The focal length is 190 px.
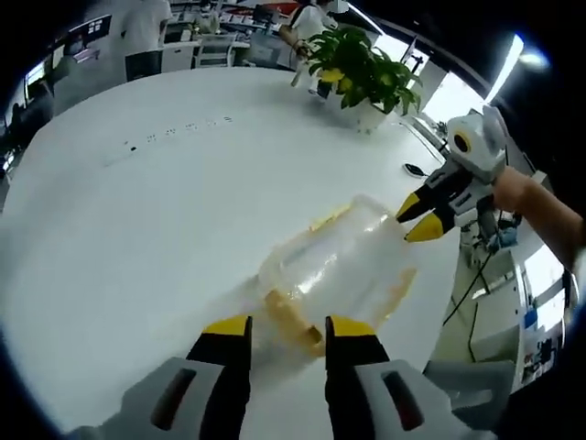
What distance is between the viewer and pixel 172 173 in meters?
0.241

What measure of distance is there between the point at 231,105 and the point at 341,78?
28.8 cm

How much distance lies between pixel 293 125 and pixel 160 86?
0.488 metres

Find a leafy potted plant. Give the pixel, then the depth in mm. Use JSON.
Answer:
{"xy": [363, 69], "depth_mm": 353}

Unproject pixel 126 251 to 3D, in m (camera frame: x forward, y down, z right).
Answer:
(0.163, 0.029, -0.189)

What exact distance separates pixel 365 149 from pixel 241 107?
0.355 metres

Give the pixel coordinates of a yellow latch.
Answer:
(296, 319)

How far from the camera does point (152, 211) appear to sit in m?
0.201

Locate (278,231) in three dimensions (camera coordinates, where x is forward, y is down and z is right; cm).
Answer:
(24.8, 0.6, -1.5)

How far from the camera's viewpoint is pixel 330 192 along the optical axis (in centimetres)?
32.6

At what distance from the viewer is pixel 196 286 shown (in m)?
0.177

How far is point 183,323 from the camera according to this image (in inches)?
5.96

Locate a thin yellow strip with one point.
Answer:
(328,219)

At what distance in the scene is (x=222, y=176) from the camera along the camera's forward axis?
268mm

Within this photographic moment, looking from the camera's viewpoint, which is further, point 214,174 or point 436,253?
point 436,253

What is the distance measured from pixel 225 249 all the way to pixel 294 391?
0.174 meters

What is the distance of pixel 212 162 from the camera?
0.278 meters

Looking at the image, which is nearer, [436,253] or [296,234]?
[296,234]

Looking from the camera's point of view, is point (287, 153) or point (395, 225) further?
point (287, 153)

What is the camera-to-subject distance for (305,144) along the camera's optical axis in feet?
1.285

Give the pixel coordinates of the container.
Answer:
[341,266]

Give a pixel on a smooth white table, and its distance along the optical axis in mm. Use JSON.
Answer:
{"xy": [138, 211], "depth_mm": 193}
